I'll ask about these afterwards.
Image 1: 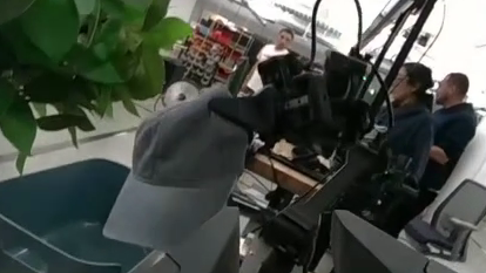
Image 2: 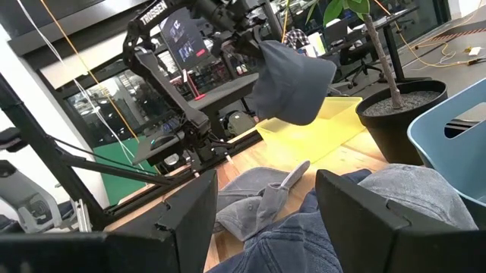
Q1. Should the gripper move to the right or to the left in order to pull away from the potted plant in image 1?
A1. right

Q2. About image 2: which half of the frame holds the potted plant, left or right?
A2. right

